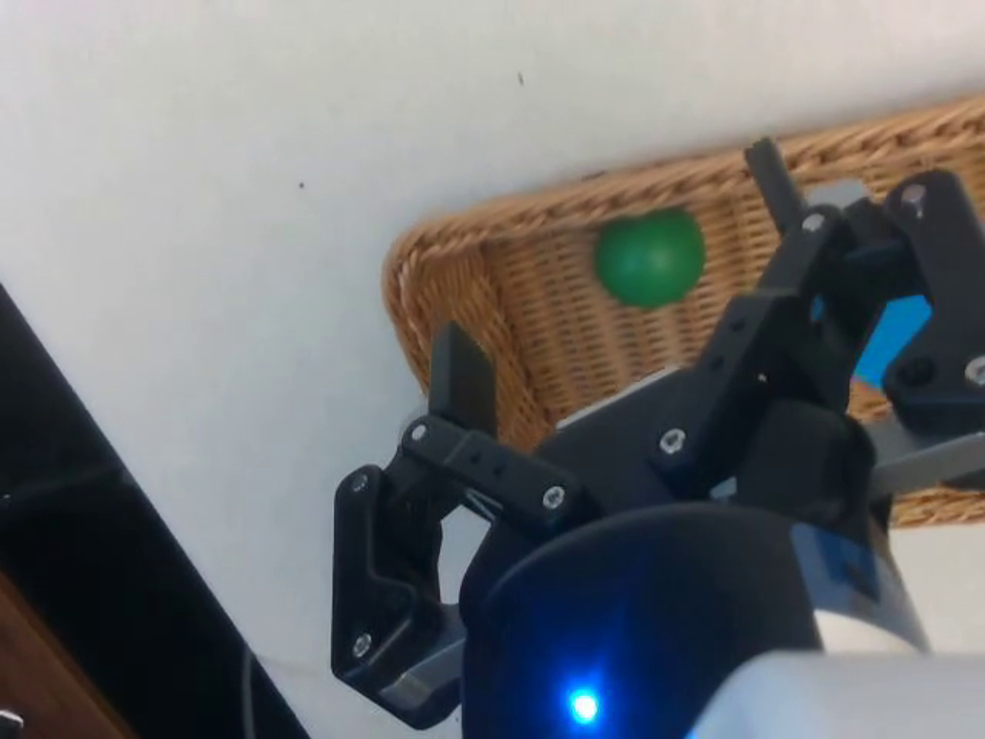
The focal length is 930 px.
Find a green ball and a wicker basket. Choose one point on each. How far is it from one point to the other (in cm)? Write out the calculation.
Green ball: at (651, 254), depth ≈ 37.4 cm
Wicker basket: at (500, 268), depth ≈ 42.2 cm
Gap across the image ≈ 6.0 cm
Depth gap = 42.2 − 37.4 = 4.8 cm
Distance = √(gap across the image² + depth gap²) = √(6.0² + 4.8²) = 7.7 cm
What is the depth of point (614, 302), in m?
0.423
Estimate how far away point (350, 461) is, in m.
0.530
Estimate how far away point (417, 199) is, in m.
0.426
